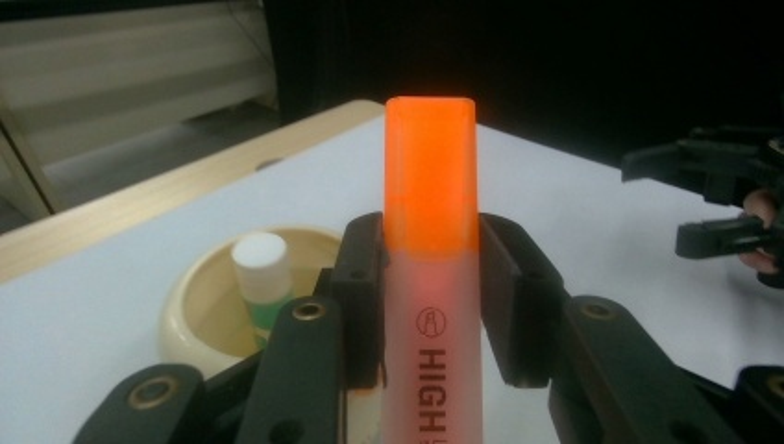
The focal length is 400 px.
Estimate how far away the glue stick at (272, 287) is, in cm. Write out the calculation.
Physical span: about 2.3 cm
Endpoints: (242, 294), (291, 283)
Apparent span = sqrt((291 - 242)^2 + (294 - 283)^2) = 50 px
Distance from the camera = focal length * physical span / apparent span = 400 * 2.3 / 50 = 18.4 cm
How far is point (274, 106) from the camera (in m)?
2.15
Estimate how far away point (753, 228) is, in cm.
22.6
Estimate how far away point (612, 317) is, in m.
0.07
